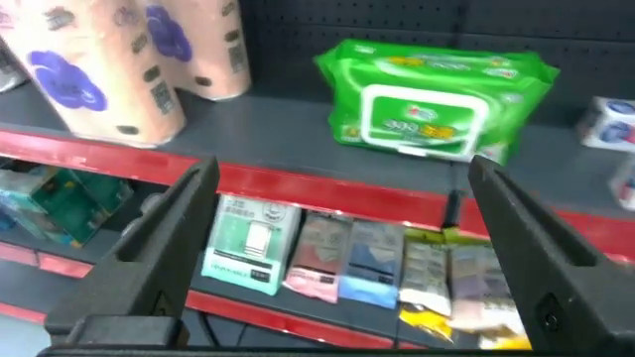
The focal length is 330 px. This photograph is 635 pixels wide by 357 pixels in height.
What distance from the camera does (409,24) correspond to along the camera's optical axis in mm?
497

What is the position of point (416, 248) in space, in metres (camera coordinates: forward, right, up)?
(0.703, 0.219, -0.149)

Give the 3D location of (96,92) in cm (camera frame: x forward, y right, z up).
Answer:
(35.4, -23.8, 9.5)

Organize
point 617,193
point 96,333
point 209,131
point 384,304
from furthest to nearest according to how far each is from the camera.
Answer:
point 384,304 → point 209,131 → point 617,193 → point 96,333

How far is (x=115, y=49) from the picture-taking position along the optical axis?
318mm

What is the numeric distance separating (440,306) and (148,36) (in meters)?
0.63

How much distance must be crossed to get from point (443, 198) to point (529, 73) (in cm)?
13.4

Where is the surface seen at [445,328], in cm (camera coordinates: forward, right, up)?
(60.4, 24.4, -27.8)

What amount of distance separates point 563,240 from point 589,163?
345 mm

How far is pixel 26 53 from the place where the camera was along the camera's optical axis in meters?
0.34

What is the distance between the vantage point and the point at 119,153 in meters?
0.43

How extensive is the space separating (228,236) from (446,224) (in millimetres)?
499

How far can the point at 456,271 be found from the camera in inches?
25.84

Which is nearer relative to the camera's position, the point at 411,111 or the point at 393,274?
the point at 411,111

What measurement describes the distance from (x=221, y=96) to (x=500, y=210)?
426mm

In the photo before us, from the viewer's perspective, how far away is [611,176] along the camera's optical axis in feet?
1.07

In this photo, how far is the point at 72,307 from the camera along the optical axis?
6.6cm

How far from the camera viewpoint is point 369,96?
0.32 metres

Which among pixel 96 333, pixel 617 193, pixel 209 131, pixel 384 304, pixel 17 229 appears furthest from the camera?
pixel 17 229

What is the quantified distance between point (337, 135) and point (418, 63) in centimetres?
11.5

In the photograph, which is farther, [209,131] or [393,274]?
[393,274]

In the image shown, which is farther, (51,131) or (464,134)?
(51,131)

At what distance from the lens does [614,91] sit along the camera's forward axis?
1.434 feet
